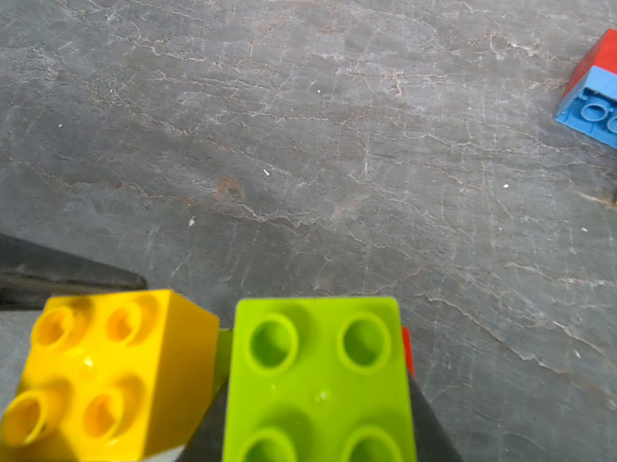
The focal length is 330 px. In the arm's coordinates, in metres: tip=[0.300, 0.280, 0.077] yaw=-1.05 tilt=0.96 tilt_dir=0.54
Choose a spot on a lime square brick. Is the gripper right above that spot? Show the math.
Lime square brick: pixel (318, 411)
Going straight down, the gripper lands at: (318, 368)
Offset right in the picture: about 0.000 m
Offset up in the picture: about -0.006 m
Picture right, in the arm's axes = (cos(yaw), sin(yaw)) = (cos(-1.05), sin(-1.05)) = (0.498, -0.867)
Picture up, in the arm's axes = (-sin(yaw), cos(yaw)) = (0.867, 0.498)
Move = offset right * picture right + offset up * picture up = 0.000 * (0.498, -0.867) + (-0.006) * (0.867, 0.498) = (-0.005, -0.003) m
Goal = tip + move = (0.300, 0.280) + (-0.005, -0.003) = (0.295, 0.277) m
Length of the move = sqrt((-0.005)^2 + (-0.003)^2) = 0.006 m
Lined up (within 0.02 m)? 0.006 < 0.02, so yes
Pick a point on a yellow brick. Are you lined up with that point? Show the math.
Yellow brick: pixel (114, 391)
Going straight down, the gripper lands at: (318, 368)
Offset right in the picture: about -0.042 m
Offset up in the picture: about -0.005 m
Picture right, in the arm's axes = (cos(yaw), sin(yaw)) = (cos(-1.05), sin(-1.05)) = (0.498, -0.867)
Picture up, in the arm's axes = (-sin(yaw), cos(yaw)) = (0.867, 0.498)
Move = offset right * picture right + offset up * picture up = -0.042 * (0.498, -0.867) + (-0.005) * (0.867, 0.498) = (-0.025, 0.034) m
Goal = tip + move = (0.300, 0.280) + (-0.025, 0.034) = (0.275, 0.314) m
Length of the move = sqrt((-0.025)^2 + 0.034^2) = 0.042 m
Lined up (within 0.02 m)? 0.042 >= 0.02, so no
